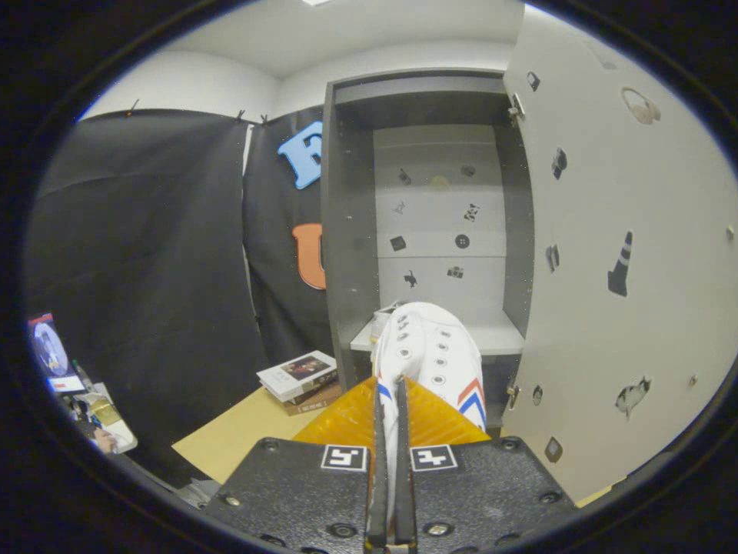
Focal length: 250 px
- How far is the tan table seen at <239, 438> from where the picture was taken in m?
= 0.495
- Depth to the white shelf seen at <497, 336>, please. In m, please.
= 0.448
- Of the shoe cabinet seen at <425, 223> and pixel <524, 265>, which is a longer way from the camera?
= shoe cabinet seen at <425, 223>
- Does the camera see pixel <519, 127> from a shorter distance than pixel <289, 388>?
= yep
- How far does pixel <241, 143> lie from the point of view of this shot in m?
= 0.998
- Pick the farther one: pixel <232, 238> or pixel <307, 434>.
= pixel <232, 238>
